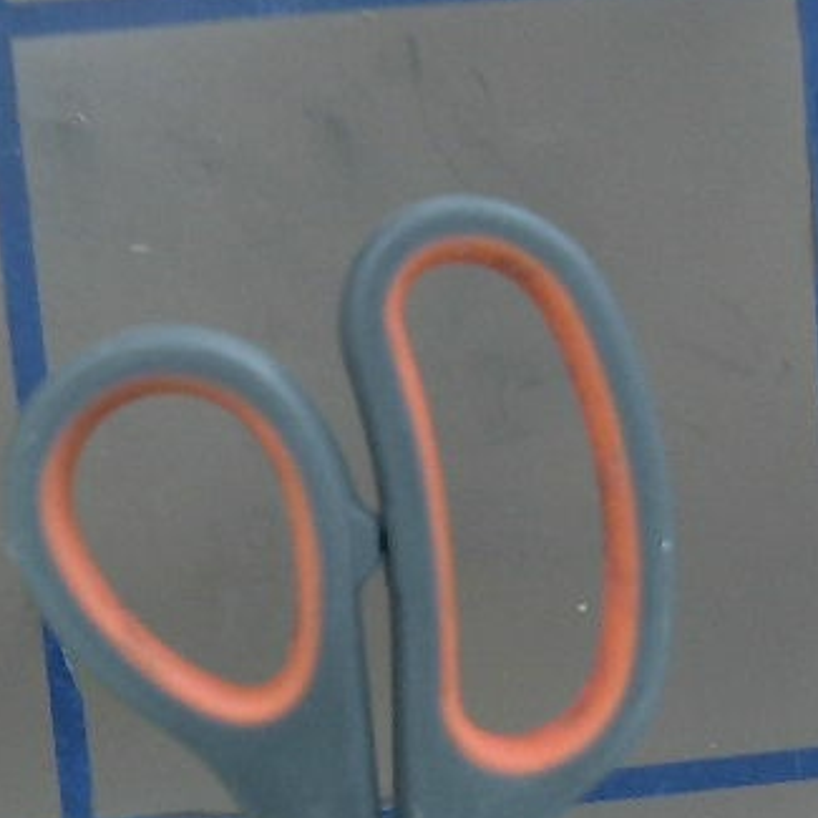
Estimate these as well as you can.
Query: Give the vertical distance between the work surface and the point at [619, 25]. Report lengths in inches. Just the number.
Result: 0.0
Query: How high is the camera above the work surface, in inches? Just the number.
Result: 13.6
